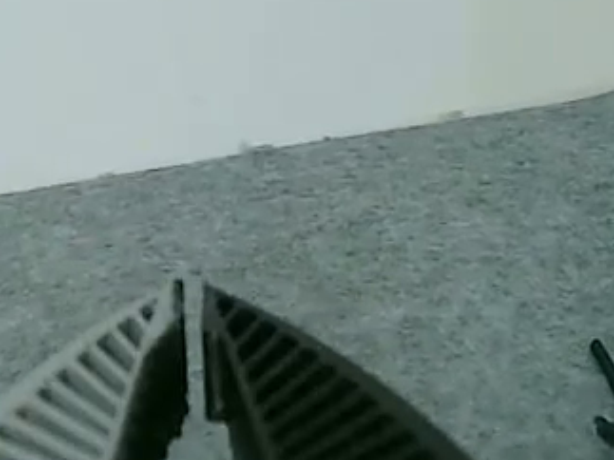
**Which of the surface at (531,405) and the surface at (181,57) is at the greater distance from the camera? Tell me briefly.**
The surface at (181,57).

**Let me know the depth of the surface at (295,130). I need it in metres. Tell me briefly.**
Depth: 0.487 meters.

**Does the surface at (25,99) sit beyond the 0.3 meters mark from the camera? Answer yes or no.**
yes

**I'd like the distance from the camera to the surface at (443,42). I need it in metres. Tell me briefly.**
Depth: 0.482 meters.

